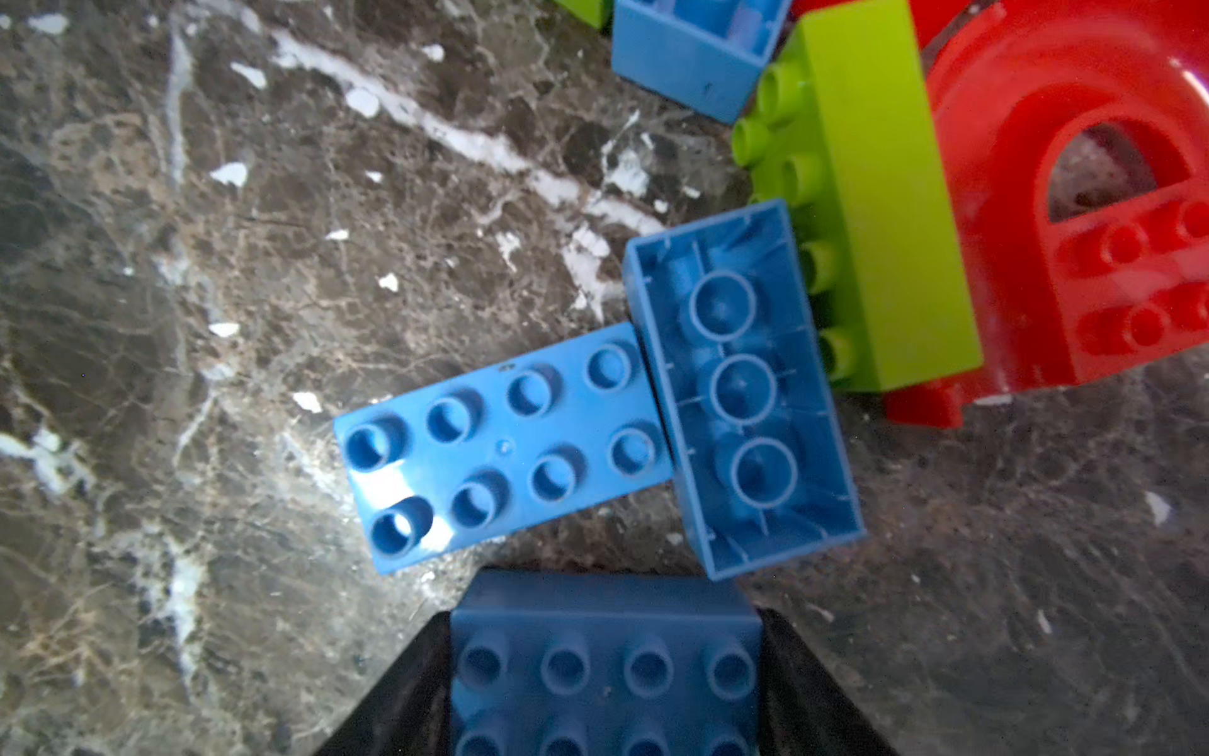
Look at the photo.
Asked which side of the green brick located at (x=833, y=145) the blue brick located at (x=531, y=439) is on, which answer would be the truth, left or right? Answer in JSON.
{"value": "left"}
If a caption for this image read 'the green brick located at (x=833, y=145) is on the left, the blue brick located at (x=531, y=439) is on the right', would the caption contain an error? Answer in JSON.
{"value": "yes"}
